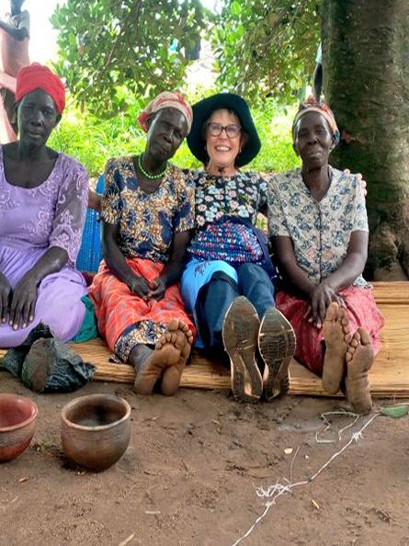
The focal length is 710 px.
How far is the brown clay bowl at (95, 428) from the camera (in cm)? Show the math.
Edges: (95, 393), (95, 471)
Physical size: about 27.8 cm
Apparent size = 471 - 393 = 78 px
Distance = focal length * physical size / apparent size = 710 * 27.8 / 78 = 253.1 cm
